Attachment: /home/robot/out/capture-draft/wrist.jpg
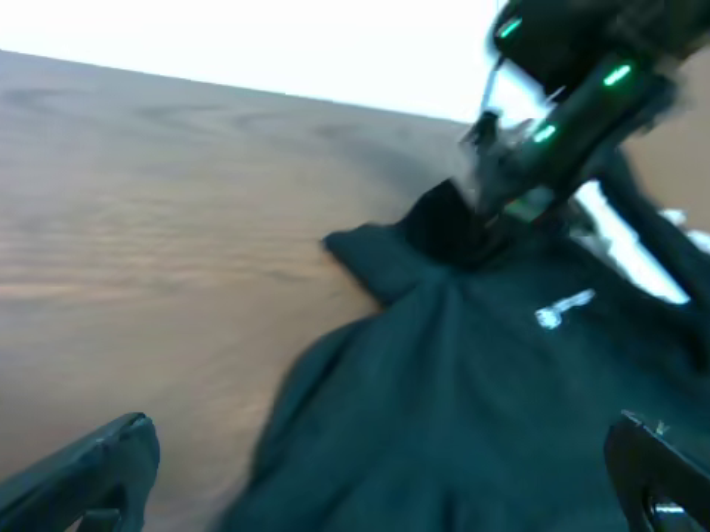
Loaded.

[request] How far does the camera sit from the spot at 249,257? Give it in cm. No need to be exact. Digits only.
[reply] 38
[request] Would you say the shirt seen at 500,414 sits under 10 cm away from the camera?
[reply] No.
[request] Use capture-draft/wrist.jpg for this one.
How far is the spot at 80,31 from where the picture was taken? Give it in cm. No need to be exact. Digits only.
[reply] 51
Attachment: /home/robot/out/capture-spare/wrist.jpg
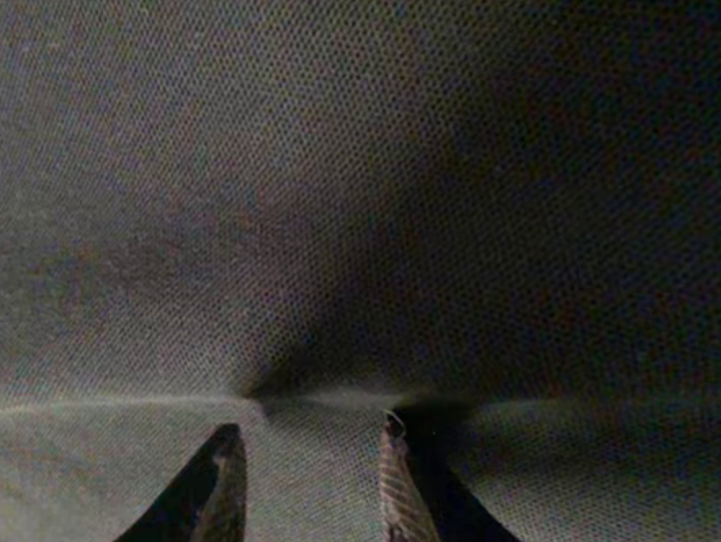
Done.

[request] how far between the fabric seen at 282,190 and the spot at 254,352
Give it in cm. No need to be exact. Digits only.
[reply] 3
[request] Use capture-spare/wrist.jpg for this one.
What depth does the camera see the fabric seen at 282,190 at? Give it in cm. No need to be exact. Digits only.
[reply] 9
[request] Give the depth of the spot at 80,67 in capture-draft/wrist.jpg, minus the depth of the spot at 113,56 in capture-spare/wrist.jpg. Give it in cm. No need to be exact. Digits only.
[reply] 43
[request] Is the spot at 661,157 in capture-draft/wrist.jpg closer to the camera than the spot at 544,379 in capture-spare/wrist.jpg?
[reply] No.
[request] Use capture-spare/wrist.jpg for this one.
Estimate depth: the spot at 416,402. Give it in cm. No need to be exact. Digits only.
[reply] 9
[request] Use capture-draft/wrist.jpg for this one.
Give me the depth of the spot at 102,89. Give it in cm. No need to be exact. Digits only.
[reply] 49
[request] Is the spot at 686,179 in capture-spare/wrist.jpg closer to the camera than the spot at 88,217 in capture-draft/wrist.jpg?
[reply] Yes.
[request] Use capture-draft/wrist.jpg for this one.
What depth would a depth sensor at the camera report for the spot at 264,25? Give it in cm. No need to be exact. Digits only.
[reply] 59
